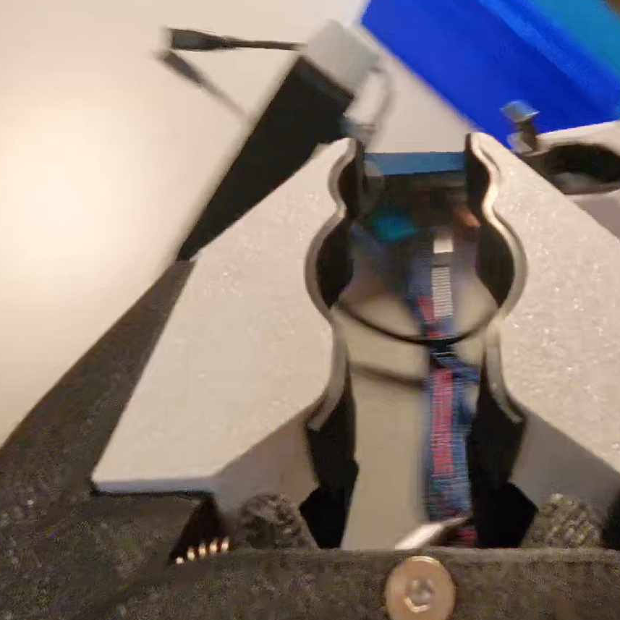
1. Taking pixel (432, 388) as the reference, how far behind it is pixel (419, 108) in depth?
[a] 44.4cm
[b] 21.6cm
[b] 21.6cm
2. What's the camera depth reading for pixel (401, 289)?
[a] 62.7cm
[b] 31.4cm
[c] 125.3cm
[d] 250.4cm
[b] 31.4cm
3. Of the two, pixel (362, 354) and pixel (375, 252), which is closest to the camera?
[a] pixel (362, 354)
[b] pixel (375, 252)
[a] pixel (362, 354)
4. Distance between pixel (401, 289) and pixel (432, 388) please
[a] 1.4cm
[b] 2.9cm
[c] 6.0cm
[c] 6.0cm
5. Let me know whether pixel (113, 26) is farther from the camera than 80cm.
[a] Yes
[b] No
[b] No
